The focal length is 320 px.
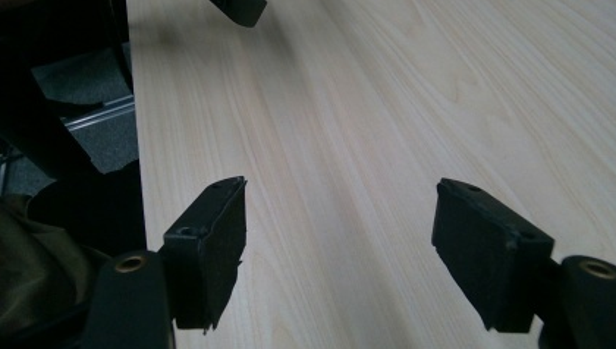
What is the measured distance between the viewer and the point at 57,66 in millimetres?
1219

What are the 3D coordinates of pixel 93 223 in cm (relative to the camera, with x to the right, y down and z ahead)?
(-21.3, 4.9, 31.4)

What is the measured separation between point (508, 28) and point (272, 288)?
10.69 inches

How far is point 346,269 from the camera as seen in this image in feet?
0.610

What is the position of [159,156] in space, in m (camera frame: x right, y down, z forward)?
(-0.113, -0.014, 0.242)

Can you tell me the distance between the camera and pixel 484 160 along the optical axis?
20.6 centimetres

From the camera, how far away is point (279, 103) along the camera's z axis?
0.252 m

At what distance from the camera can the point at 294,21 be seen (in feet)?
0.978

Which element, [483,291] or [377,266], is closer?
[483,291]

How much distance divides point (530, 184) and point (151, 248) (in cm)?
24.3

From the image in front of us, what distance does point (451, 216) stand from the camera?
0.090m

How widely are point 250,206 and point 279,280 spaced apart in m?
0.053

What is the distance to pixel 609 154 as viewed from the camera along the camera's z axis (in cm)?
19.7

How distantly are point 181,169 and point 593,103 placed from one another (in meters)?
0.292

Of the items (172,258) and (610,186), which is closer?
(172,258)

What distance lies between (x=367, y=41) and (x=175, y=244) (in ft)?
0.837

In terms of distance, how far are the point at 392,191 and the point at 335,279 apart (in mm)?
66

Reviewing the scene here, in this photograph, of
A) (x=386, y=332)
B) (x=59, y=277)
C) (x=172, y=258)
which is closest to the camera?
(x=172, y=258)

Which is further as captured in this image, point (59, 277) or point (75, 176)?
point (75, 176)

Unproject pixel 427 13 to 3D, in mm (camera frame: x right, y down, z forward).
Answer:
(105, -142, 279)

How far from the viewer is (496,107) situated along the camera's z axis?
0.736 ft

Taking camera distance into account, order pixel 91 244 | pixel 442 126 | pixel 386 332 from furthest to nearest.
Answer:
pixel 91 244 → pixel 442 126 → pixel 386 332

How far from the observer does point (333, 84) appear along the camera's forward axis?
254mm
